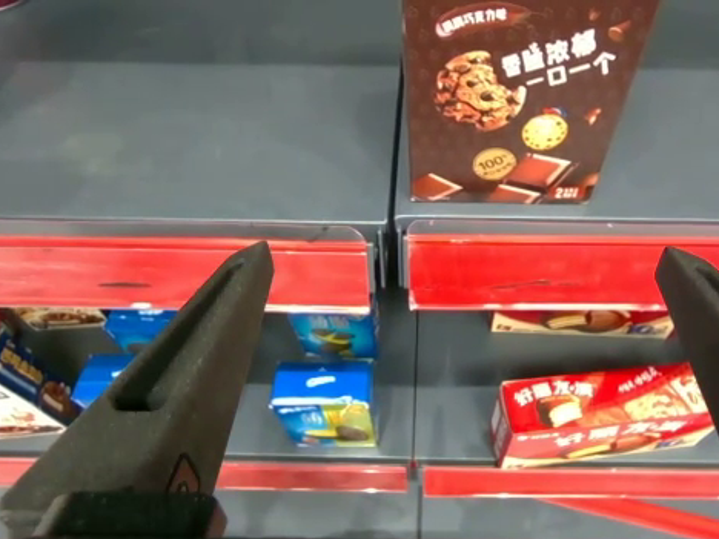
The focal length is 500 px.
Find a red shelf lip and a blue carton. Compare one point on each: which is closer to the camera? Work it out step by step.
Red shelf lip: pixel (692, 484), depth ≈ 56.5 cm
Blue carton: pixel (323, 390), depth ≈ 49.1 cm
Depths: 49.1 < 56.5
Answer: blue carton
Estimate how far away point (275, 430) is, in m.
0.576
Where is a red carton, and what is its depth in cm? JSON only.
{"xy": [576, 416], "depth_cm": 49.2}
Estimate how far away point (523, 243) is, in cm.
24.5
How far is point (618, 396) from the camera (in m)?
0.501
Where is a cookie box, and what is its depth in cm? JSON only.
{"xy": [6, 400], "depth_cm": 51.4}
